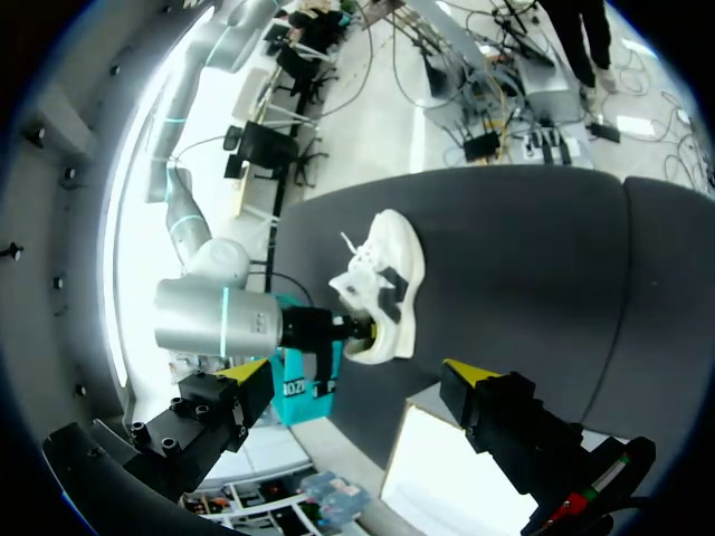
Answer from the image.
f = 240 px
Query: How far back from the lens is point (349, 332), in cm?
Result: 36.9 centimeters
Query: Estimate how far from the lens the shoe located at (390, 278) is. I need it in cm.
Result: 39.8 centimeters
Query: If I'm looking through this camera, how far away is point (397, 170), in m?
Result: 1.537 meters
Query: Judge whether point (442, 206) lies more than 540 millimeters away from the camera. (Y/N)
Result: N
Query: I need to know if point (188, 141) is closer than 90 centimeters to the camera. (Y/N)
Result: N
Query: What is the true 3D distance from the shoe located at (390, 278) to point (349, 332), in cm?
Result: 11.3 centimeters
